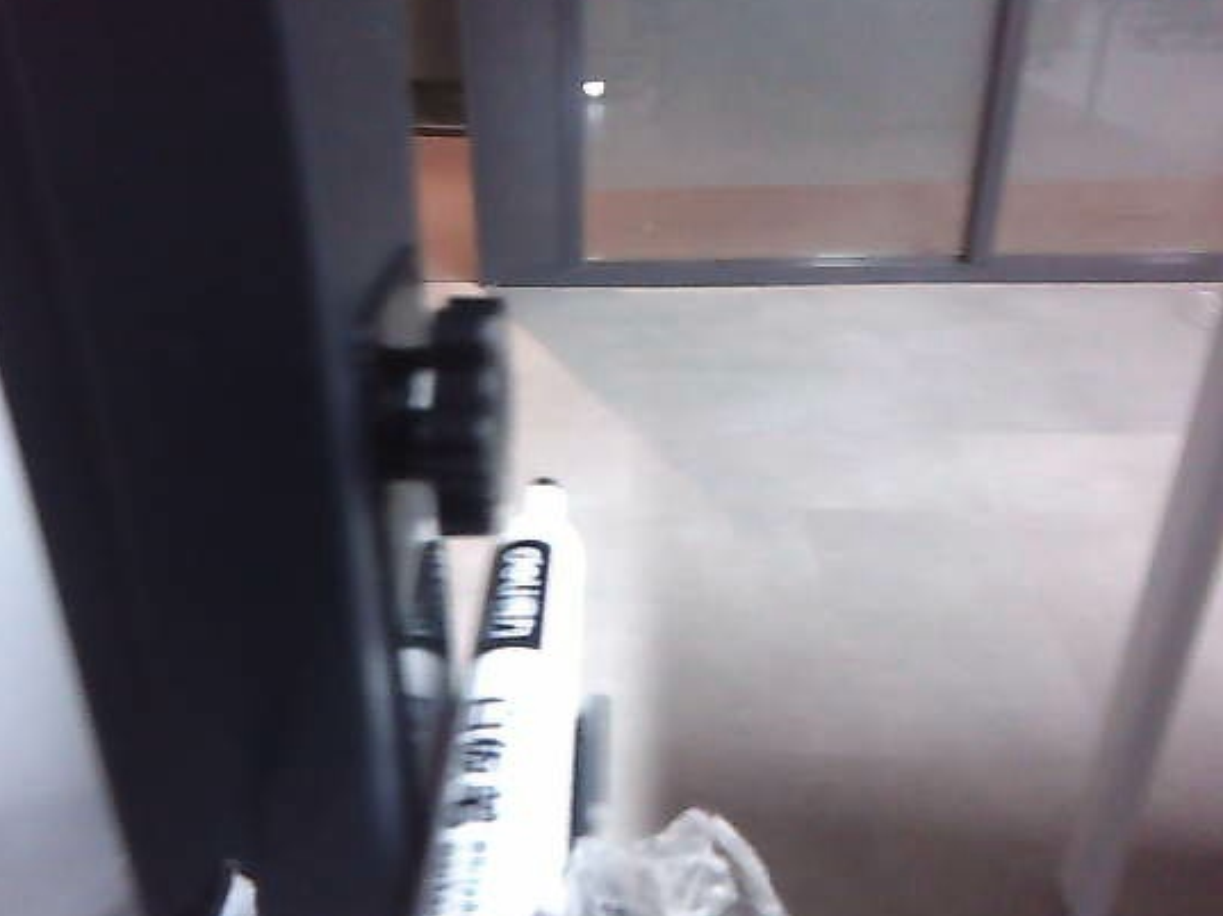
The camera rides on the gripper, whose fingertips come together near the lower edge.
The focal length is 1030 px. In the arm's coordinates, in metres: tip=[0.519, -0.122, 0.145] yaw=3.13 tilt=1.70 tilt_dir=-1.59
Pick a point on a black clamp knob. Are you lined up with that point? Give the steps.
Black clamp knob: pixel (438, 411)
Where the gripper would land if lowered vertically: (412, 876)
Gap right in the picture ≈ 0.005 m
Gap up in the picture ≈ 0.009 m
Picture right, in the arm's axes = (cos(yaw), sin(yaw)) = (cos(3.13), sin(3.13)) = (-1.000, 0.012)
Picture up, in the arm's axes = (-sin(yaw), cos(yaw)) = (-0.012, -1.000)
Move = gap right * picture right + gap up * picture up = 0.005 * (-1.000, 0.012) + 0.009 * (-0.012, -1.000) = (-0.005, -0.009) m
Target = tip + move = (0.519, -0.122) + (-0.005, -0.009) = (0.514, -0.131) m
Length of the move = sqrt((-0.005)^2 + (-0.009)^2) = 0.010 m
Lined up (within 0.02 m)? 0.010 < 0.02, so yes
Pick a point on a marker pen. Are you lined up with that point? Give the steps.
Marker pen: pixel (502, 730)
Where the gripper would land if lowered vertically: (412, 876)
Gap right in the picture ≈ 0.008 m
Gap up in the picture ≈ 0.022 m
Picture right, in the arm's axes = (cos(yaw), sin(yaw)) = (cos(3.13), sin(3.13)) = (-1.000, 0.012)
Picture up, in the arm's axes = (-sin(yaw), cos(yaw)) = (-0.012, -1.000)
Move = gap right * picture right + gap up * picture up = 0.008 * (-1.000, 0.012) + 0.022 * (-0.012, -1.000) = (-0.008, -0.022) m
Target = tip + move = (0.519, -0.122) + (-0.008, -0.022) = (0.511, -0.144) m
Length of the move = sqrt((-0.008)^2 + (-0.022)^2) = 0.023 m
Lined up (within 0.02 m)? 0.023 >= 0.02, so no
